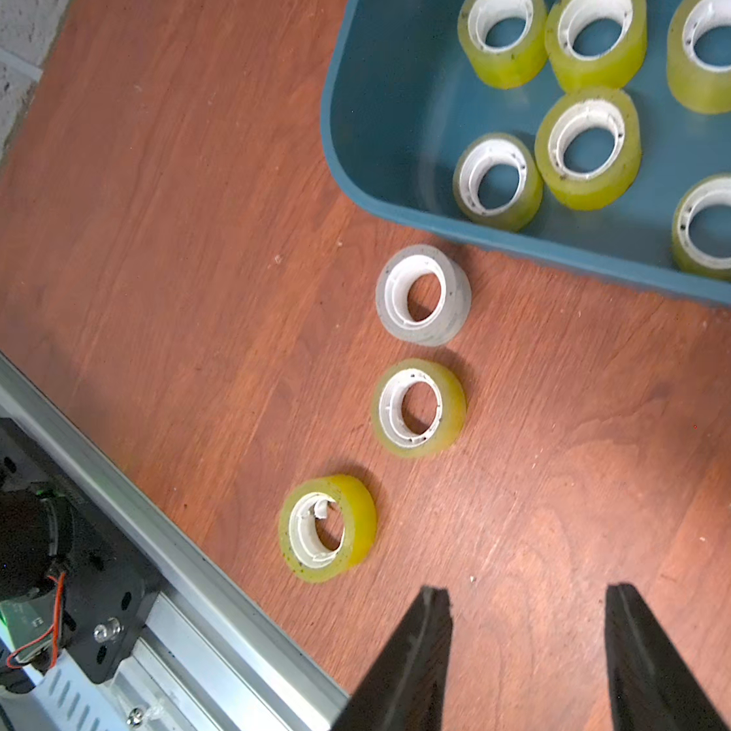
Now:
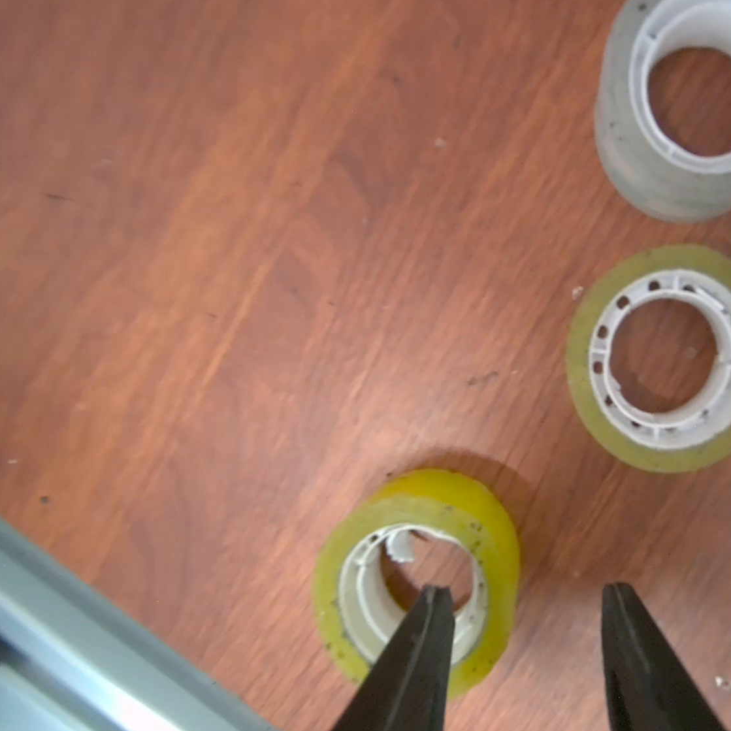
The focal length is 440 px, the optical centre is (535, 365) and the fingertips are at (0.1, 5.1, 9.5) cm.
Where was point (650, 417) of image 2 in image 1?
[417, 434]
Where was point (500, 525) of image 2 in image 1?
[359, 496]
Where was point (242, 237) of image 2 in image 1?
[264, 377]
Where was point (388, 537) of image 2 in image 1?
[314, 505]
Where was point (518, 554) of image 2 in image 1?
[374, 513]
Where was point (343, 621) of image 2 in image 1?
[289, 543]
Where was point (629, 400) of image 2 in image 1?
[409, 428]
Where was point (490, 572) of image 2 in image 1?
[355, 519]
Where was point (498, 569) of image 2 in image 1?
[359, 518]
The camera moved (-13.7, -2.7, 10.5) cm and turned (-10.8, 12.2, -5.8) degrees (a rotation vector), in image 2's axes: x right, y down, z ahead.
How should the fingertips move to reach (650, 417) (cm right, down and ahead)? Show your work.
Match in image 1: (417, 434)
Lens distortion: small
Without the rotation = (417, 434) rotated by (10.8, -12.2, 5.8) degrees = (308, 334)
Disparity in x = 308 − 650 = -342 px
Pixels from centre = 308 − 535 = -227 px
Depth = (focal length × move right − pixels from centre × move ahead) / disparity = (440 × (-13.7) − (-227) × 10.5) / (-342) = (-6028 − (-2383.5)) / (-342) = -3644.5 / (-342) = 10.7 cm
Right of the camera = (x − centre x) × depth / focal length = (650 − 535) × 10.7 / 440 = 2.8 cm
Down from the camera = (y − centre y) × depth / focal length = (417 − 365) × 10.7 / 440 = 1.3 cm
Offset = (right, down, depth) − fingertips = (2.8, 1.3, 10.7) − (0.1, 5.1, 9.5) = (2.7, -3.8, 1.2) cm
Would closing now pinch that exact spot? no
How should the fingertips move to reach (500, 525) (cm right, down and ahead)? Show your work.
Match in image 1: (359, 496)
Lens distortion: small
Without the rotation = (359, 496) rotated by (10.8, -12.2, 5.8) degrees = (238, 395)
Disparity in x = 238 − 500 = -262 px
Pixels from centre = 238 − 535 = -297 px
Depth = (focal length × move right − pixels from centre × move ahead) / disparity = (440 × (-13.7) − (-297) × 10.5) / (-262) = (-6028 − (-3118.5)) / (-262) = -2909.5 / (-262) = 11.1 cm
Right of the camera ≈ -0.9 cm
Down from the camera ≈ 3.8 cm
Offset = (right, down, depth) − fingertips = (-0.9, 3.8, 11.1) − (0.1, 5.1, 9.5) = (-1.0, -1.3, 1.6) cm
Would closing now pinch that exact spot? no
